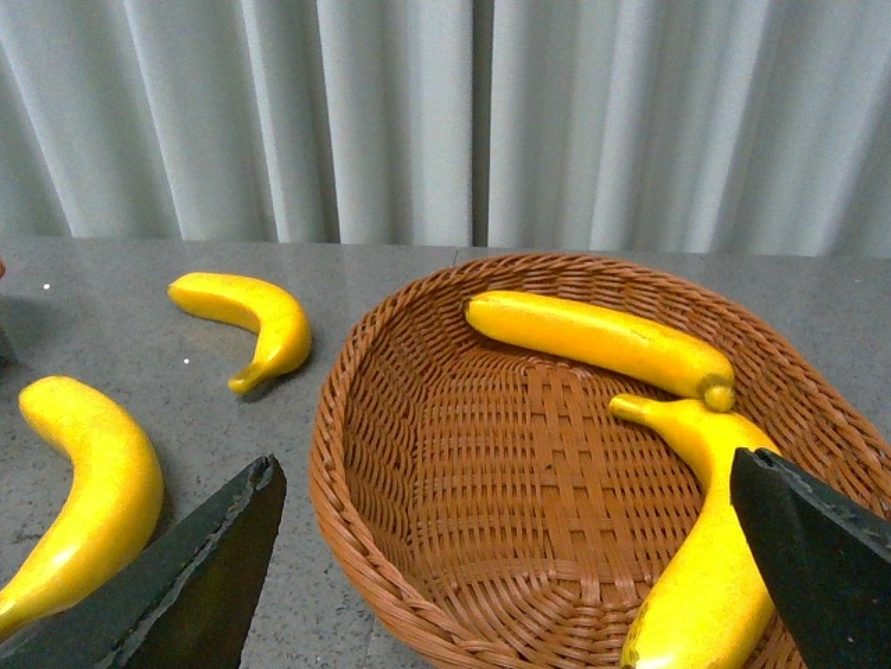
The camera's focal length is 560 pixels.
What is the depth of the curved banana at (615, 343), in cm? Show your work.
Actual size ≈ 17.7 cm
Edges: (472, 297), (732, 381)
Size in pixels = √((732 - 472)² + (381 - 297)²) = 273 px
Depth = focal length · actual size / size in pixels = 560 · 17.7 / 273 = 36.3 cm
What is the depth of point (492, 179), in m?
0.608
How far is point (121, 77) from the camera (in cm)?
60.6
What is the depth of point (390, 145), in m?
0.623
